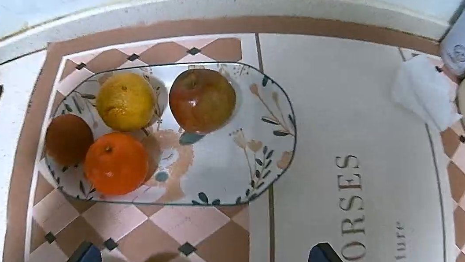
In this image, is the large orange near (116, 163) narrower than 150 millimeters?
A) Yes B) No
A)
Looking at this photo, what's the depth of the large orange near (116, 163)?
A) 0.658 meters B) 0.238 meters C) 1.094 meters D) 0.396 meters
B)
